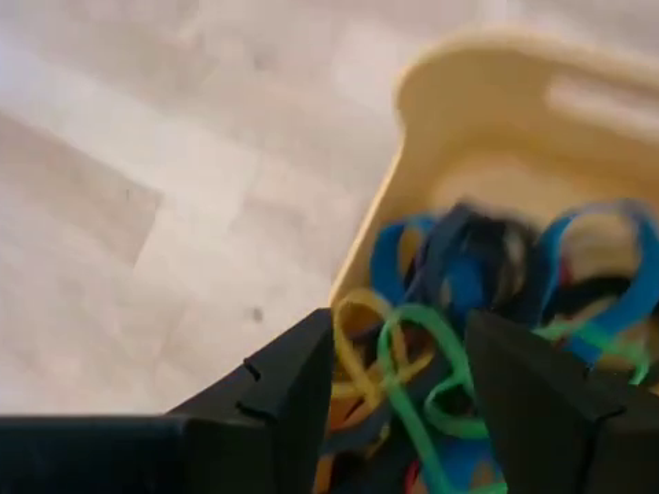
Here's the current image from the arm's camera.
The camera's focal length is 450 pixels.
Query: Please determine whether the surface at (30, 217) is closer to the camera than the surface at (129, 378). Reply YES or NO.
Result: NO
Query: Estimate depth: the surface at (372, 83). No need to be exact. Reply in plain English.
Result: It's 24 centimetres away.
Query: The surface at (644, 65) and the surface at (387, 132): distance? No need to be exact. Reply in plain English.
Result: That's roughly 12 centimetres.
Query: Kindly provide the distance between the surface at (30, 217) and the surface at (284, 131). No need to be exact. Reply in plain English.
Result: 19 centimetres
